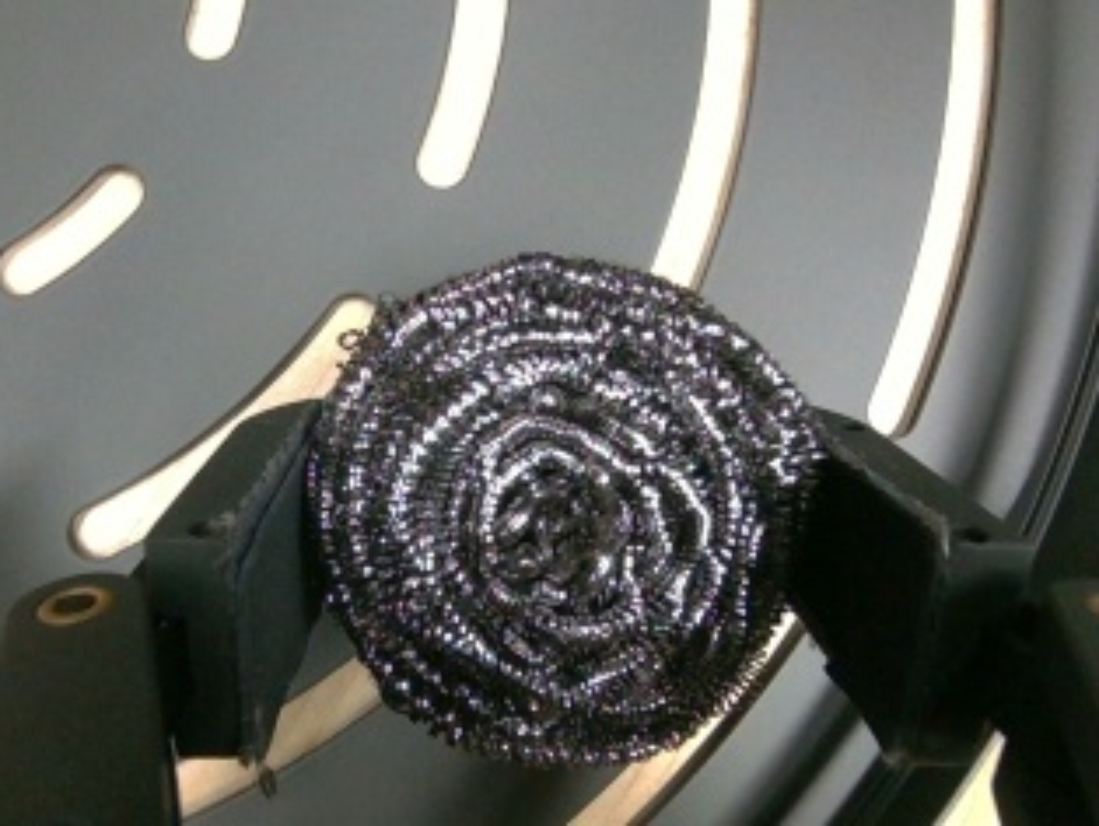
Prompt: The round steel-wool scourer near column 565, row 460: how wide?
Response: 2.1 inches

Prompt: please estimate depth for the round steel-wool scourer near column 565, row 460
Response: 3.0 inches

